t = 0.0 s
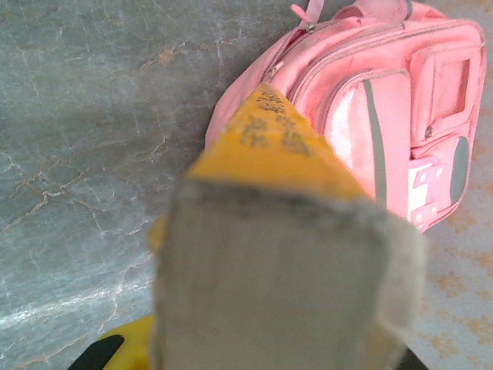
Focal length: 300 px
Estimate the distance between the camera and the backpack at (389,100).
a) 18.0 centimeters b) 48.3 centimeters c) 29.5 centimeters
c)
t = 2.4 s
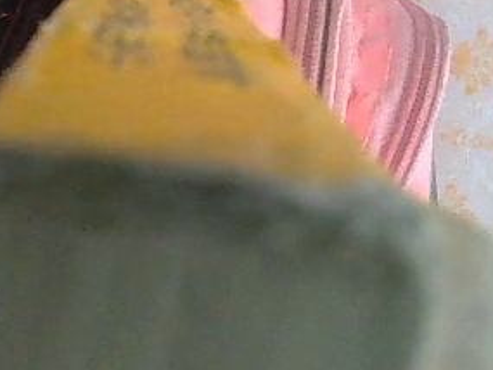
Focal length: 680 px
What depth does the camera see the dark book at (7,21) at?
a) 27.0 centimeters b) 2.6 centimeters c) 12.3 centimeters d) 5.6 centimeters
a)
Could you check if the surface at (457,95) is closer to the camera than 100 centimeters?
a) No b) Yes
b)
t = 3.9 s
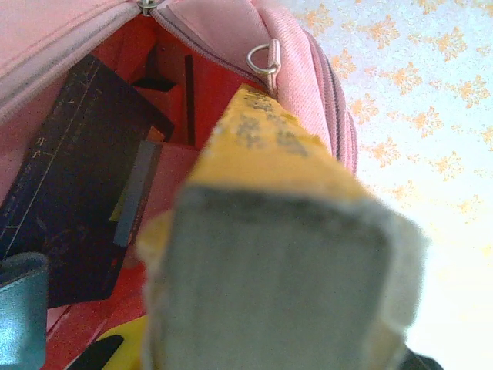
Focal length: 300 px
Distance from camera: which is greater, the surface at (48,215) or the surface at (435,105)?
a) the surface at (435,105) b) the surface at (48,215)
a)
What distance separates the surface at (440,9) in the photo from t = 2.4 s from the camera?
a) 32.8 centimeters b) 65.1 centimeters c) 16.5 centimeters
b)
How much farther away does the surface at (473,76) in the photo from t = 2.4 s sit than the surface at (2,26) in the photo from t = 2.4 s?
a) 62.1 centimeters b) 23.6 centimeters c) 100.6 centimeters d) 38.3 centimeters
d)
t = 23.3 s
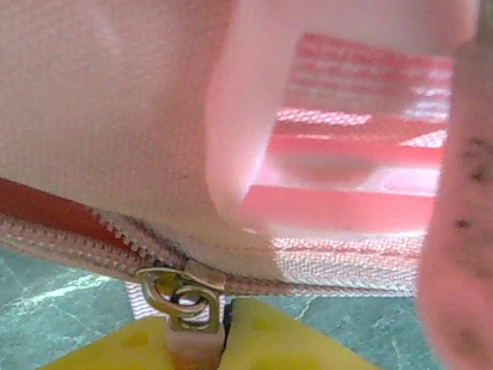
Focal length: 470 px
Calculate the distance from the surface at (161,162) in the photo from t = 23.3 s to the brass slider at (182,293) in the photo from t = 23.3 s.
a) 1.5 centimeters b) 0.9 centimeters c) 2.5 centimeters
c)
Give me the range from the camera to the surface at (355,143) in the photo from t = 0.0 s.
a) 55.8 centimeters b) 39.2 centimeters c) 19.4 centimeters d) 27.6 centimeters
d)
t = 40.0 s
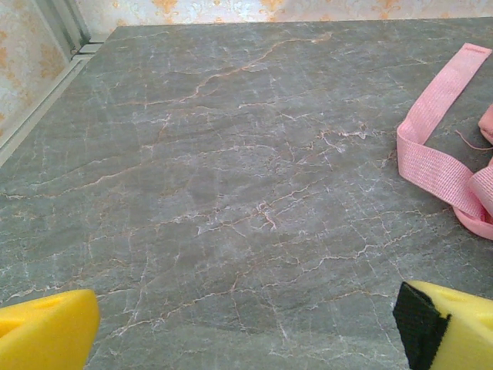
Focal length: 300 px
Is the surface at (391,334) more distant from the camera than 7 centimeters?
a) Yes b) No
a)
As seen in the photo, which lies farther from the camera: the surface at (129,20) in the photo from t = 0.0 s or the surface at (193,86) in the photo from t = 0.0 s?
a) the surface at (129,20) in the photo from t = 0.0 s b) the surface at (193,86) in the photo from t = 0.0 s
b)
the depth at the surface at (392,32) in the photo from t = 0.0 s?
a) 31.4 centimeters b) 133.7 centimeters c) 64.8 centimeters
a)
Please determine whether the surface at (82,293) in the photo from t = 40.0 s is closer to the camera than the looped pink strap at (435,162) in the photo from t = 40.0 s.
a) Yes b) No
a)
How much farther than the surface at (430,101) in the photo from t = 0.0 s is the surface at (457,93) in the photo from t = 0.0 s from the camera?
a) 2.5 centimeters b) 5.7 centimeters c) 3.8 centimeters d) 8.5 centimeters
b)
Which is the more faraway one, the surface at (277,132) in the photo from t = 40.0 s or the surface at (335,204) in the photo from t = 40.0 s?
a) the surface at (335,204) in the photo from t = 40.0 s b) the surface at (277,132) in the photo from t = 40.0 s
b)
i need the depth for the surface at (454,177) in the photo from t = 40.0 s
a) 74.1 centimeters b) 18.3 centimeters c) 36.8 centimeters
b)
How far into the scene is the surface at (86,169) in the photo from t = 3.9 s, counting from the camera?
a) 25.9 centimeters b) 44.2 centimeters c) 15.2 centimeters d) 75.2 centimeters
a)
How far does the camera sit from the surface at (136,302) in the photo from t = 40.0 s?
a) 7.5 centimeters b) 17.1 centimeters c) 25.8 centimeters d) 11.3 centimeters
b)
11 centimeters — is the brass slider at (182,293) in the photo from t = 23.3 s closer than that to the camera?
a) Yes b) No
a)
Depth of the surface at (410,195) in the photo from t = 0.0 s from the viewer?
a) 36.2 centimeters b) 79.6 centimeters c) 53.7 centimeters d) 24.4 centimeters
a)
